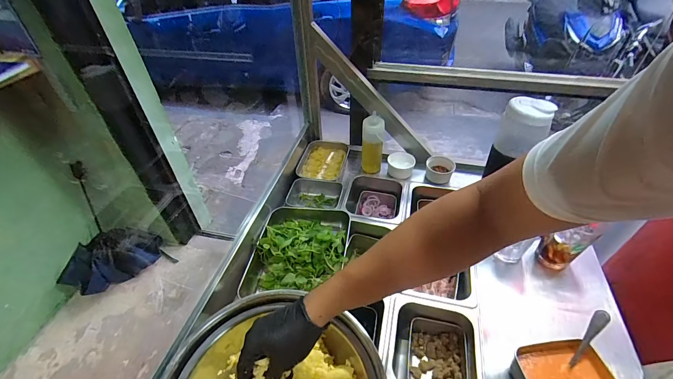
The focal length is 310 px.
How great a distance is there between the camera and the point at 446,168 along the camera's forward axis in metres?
0.893

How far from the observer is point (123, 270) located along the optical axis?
4.951 feet

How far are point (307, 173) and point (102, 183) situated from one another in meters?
1.073

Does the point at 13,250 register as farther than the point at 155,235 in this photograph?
No

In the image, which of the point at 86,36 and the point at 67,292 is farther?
the point at 67,292

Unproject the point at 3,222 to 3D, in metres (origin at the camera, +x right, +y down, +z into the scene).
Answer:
(-1.294, 0.129, 1.222)

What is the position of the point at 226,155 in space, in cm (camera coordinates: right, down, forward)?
(-94.3, -29.1, 269.5)

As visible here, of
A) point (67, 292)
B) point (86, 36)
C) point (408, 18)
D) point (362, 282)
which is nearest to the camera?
point (362, 282)

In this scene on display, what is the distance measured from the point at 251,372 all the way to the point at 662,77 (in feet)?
1.665

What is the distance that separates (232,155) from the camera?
2.713 m

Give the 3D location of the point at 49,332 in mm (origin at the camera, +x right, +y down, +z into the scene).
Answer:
(-1249, 624, 1369)

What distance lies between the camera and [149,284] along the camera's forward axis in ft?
5.056

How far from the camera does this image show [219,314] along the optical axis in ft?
1.626

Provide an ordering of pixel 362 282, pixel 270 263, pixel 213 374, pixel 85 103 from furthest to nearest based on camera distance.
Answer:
pixel 85 103, pixel 270 263, pixel 213 374, pixel 362 282

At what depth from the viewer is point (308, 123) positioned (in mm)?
936

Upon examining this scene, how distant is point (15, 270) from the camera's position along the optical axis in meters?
1.283

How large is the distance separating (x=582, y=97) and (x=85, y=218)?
1912 mm

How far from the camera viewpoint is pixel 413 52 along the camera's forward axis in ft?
8.106

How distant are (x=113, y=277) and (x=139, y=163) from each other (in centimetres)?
56.8

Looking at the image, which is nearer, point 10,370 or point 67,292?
point 10,370

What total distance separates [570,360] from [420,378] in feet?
0.836

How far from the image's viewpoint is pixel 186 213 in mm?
1672

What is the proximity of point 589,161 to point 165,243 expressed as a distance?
5.893ft
